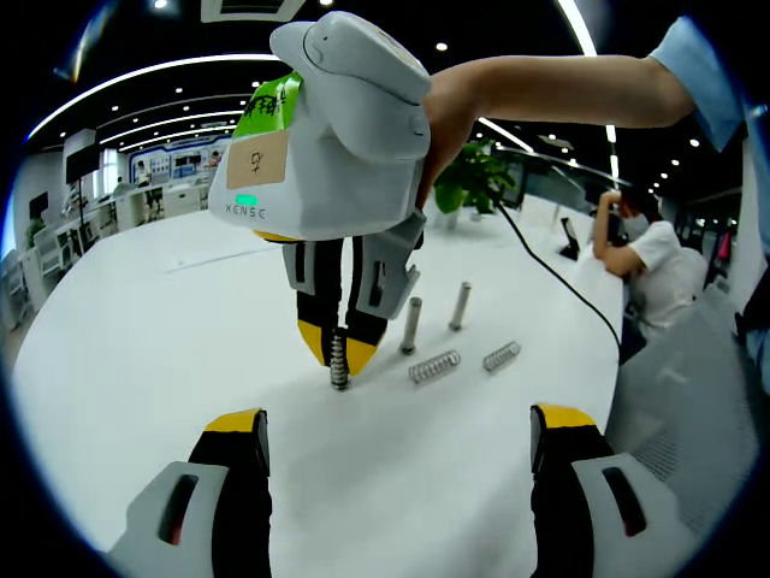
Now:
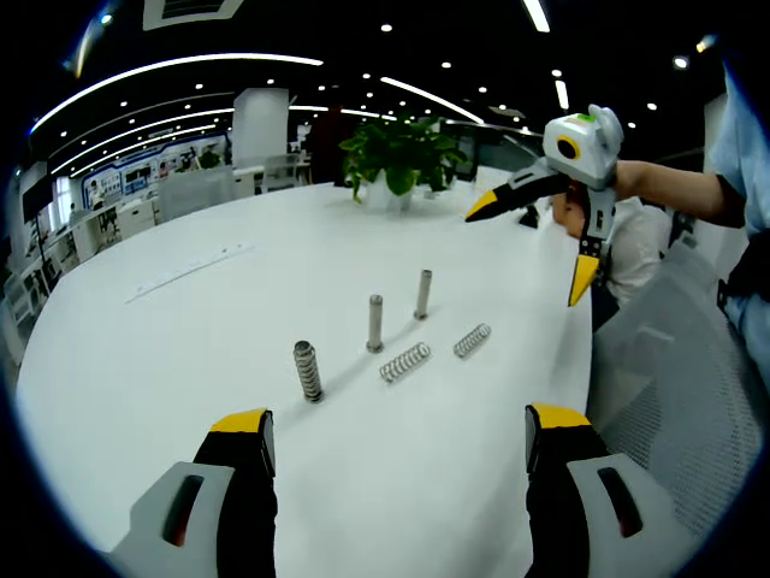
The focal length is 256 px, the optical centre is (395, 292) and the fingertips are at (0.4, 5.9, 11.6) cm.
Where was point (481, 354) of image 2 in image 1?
[509, 371]
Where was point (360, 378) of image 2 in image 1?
[389, 376]
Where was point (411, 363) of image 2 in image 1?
[440, 369]
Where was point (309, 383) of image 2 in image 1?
[338, 370]
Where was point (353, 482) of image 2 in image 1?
[367, 473]
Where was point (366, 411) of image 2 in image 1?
[390, 406]
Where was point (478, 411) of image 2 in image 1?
[499, 422]
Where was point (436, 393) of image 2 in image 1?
[461, 399]
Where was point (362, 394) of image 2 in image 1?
[389, 391]
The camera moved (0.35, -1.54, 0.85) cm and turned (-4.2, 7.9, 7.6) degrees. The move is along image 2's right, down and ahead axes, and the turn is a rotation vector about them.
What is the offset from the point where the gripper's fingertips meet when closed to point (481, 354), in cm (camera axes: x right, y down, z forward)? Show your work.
Same point in image 1: (509, 371)
Lens distortion: too large to triangulate
Depth by eye ~ 25.4 cm
Right of the camera ~ 9.1 cm
Down from the camera ~ 6.5 cm
Offset = (right, down, depth) - fingertips = (9.1, 6.5, 25.4) - (0.4, 5.9, 11.6) = (8.7, 0.6, 13.8) cm
Would the fingertips close on that exact spot? no
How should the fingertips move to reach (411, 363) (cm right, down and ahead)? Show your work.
Same point in image 1: (440, 369)
Lens distortion: small
With the camera's turn undone = (440, 369) rotated by (4.2, -7.9, -7.6) degrees = (412, 344)
Shift in y = 344 - 363 = -19 px
Pixels from centre = 344 - 292 = 52 px
Depth = (focal length * move down - pixels from centre * move ahead) / shift = (256 * (-1.54) - 52 * 0.85) / (-19) = (-394.24 - 44.2) / (-19) = -438.44 / (-19) = 23.1 cm
Right of the camera ~ 1.5 cm
Down from the camera ~ 6.6 cm
Offset = (right, down, depth) - fingertips = (1.5, 6.6, 23.1) - (0.4, 5.9, 11.6) = (1.1, 0.7, 11.5) cm
Would the fingertips close on that exact spot? no
